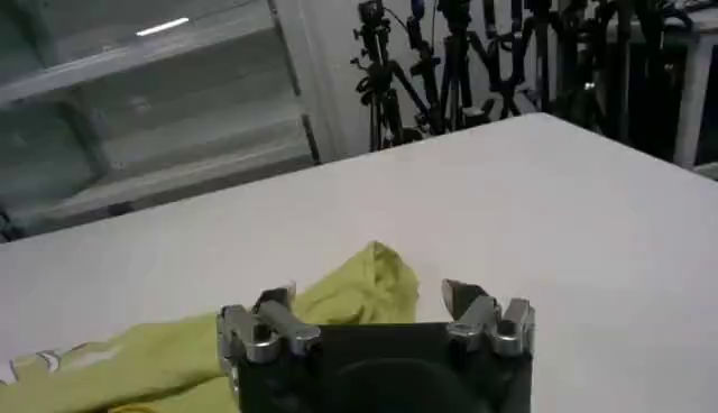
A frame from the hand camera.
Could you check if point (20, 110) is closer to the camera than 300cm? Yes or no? Yes
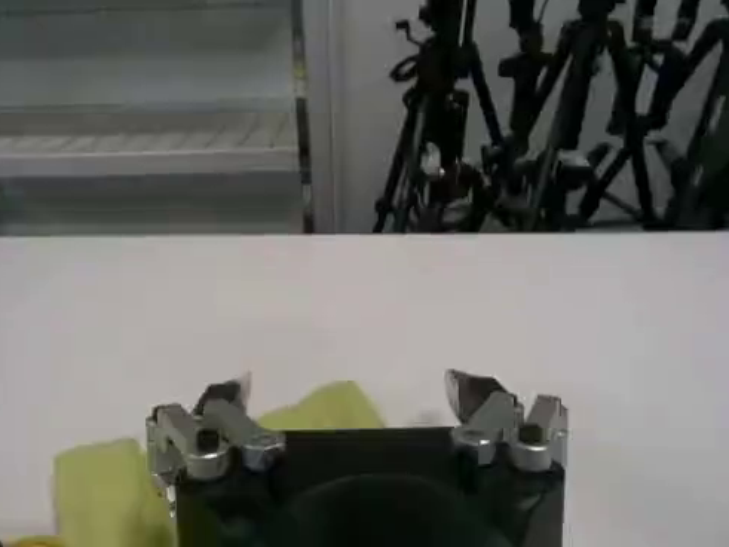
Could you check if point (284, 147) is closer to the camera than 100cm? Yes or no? Yes
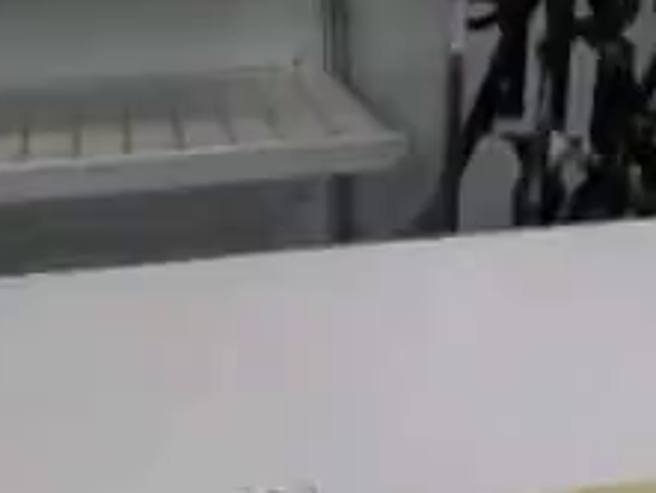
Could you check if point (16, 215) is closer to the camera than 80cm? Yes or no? No
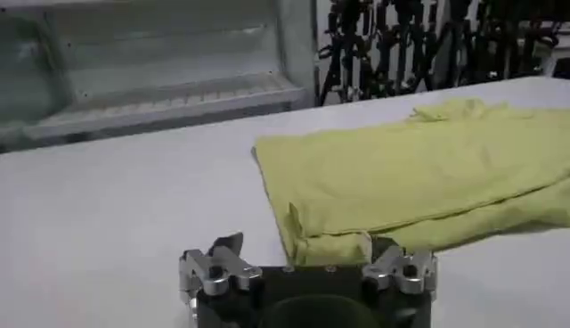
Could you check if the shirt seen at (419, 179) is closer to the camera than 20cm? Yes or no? No
